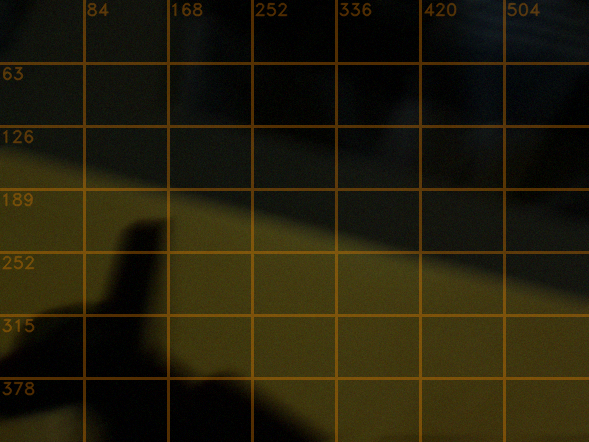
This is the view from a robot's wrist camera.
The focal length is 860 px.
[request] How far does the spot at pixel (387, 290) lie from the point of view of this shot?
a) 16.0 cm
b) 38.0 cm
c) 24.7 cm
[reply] c
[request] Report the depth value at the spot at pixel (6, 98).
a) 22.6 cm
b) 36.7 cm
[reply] a
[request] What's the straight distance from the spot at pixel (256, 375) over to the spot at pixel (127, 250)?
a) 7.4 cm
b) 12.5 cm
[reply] b
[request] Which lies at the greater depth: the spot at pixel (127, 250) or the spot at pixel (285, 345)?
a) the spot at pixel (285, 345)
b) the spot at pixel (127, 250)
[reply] a
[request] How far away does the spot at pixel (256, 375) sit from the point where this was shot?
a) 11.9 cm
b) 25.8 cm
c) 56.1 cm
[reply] b
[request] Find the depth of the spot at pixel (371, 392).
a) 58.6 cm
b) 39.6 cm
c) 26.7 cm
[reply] c
